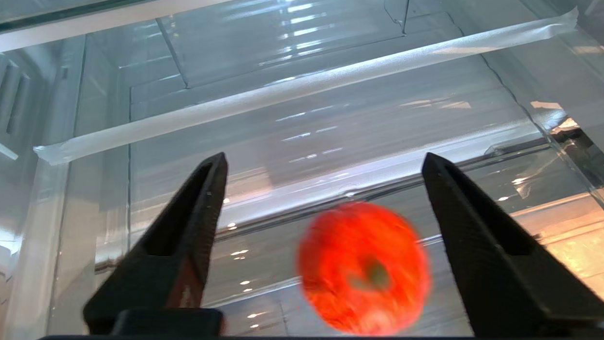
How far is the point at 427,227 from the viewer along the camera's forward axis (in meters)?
0.275

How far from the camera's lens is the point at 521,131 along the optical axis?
29.7cm

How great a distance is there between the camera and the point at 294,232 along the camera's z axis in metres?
0.284

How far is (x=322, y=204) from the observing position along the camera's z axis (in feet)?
0.965

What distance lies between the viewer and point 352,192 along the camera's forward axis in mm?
292

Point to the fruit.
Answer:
(365, 267)

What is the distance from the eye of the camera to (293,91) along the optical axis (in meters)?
0.216
